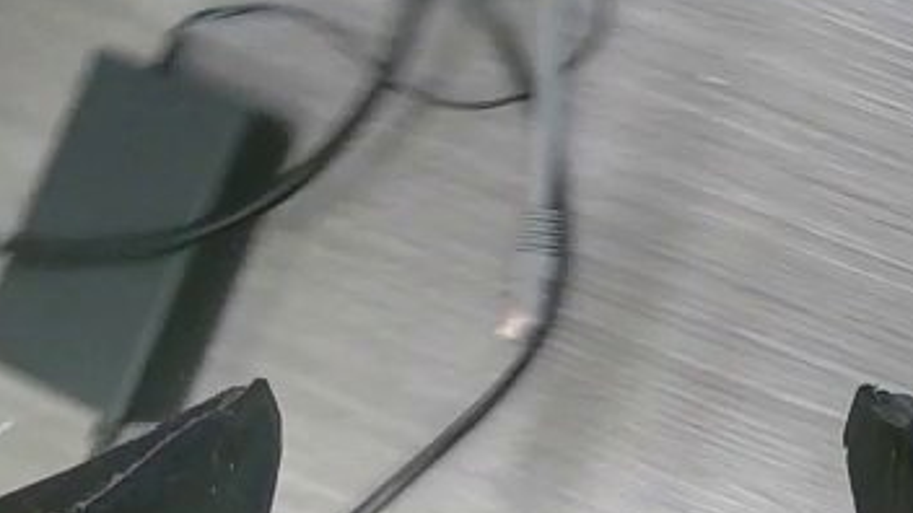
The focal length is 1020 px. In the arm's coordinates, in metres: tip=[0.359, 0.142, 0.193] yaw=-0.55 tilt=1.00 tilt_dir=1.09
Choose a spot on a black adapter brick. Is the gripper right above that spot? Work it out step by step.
Black adapter brick: at (112, 226)
Spot straight below the gripper: (629, 421)
Gap right in the image ≈ -0.155 m
Gap up in the image ≈ 0.058 m
Image right, in the arm's axes = (cos(yaw), sin(yaw)) = (cos(-0.55), sin(-0.55)) = (0.853, -0.523)
Image up, in the arm's axes = (-sin(yaw), cos(yaw)) = (0.523, 0.853)
Move = gap right · image right + gap up · image up = -0.155 · (0.853, -0.523) + 0.058 · (0.523, 0.853) = (-0.102, 0.131) m
New position = tip + move = (0.359, 0.142) + (-0.102, 0.131) = (0.257, 0.273) m
Distance to move = √((-0.102)² + 0.131²) = 0.166 m
Lined up (within 0.02 m)? 0.166 ≥ 0.02, so no
